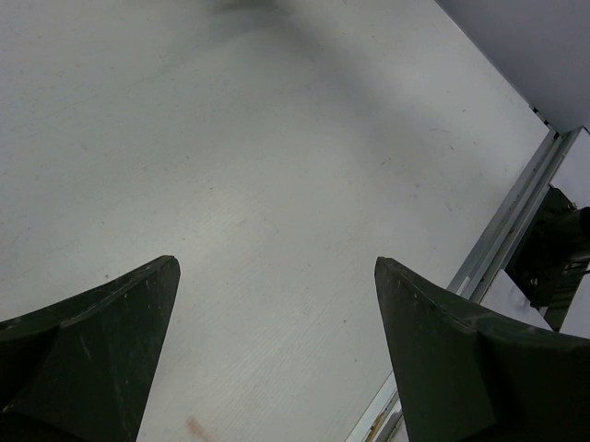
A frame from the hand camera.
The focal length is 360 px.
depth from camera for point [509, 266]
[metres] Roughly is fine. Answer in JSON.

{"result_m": 0.46}

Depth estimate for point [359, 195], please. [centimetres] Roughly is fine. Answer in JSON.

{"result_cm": 42}

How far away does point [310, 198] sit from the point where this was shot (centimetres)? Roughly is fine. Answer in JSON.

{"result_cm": 39}

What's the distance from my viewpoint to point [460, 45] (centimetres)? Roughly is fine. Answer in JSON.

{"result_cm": 60}

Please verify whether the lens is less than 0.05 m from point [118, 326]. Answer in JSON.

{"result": false}

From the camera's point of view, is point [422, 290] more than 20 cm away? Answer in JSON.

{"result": false}

